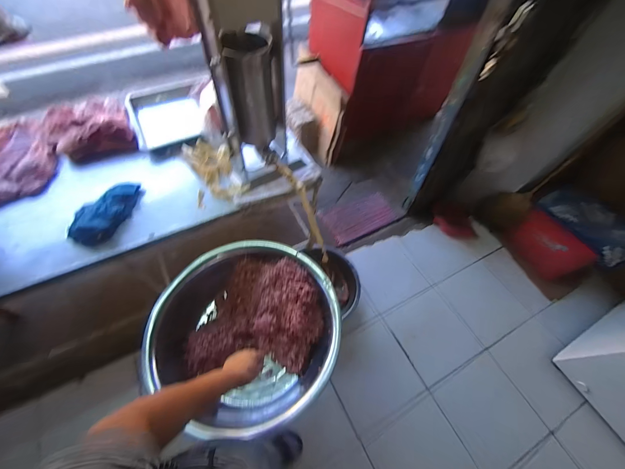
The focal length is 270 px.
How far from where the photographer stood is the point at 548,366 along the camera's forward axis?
1.344 metres

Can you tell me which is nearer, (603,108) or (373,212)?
(603,108)

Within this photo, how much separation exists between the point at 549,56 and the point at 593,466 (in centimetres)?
174.3

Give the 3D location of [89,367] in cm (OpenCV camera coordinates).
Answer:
(-100.7, 60.1, 121.1)

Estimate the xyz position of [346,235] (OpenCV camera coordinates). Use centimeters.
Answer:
(22.1, 0.7, 176.3)

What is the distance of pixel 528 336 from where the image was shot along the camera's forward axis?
1428 millimetres

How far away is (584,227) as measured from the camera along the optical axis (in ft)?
4.344

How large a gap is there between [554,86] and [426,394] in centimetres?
149.1

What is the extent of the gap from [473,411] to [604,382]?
55.9cm

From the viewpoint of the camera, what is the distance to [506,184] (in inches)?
60.96

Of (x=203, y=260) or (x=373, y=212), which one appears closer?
(x=203, y=260)

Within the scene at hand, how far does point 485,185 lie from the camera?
5.290 feet

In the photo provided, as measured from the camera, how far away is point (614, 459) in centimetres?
115.9

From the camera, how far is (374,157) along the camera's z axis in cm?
202.8

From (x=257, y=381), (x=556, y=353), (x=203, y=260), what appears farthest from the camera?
(x=556, y=353)

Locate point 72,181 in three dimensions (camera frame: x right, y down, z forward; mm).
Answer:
(-901, -198, 1008)

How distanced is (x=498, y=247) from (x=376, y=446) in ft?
4.317

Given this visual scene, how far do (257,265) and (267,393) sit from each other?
42.8 cm

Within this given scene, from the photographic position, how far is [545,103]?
3.964 feet

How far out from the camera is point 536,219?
4.940 ft

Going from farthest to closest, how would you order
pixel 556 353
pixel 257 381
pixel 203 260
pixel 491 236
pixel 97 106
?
pixel 491 236 → pixel 556 353 → pixel 97 106 → pixel 203 260 → pixel 257 381

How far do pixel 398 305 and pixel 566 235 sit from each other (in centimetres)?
93.3

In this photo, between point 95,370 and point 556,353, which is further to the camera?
point 556,353
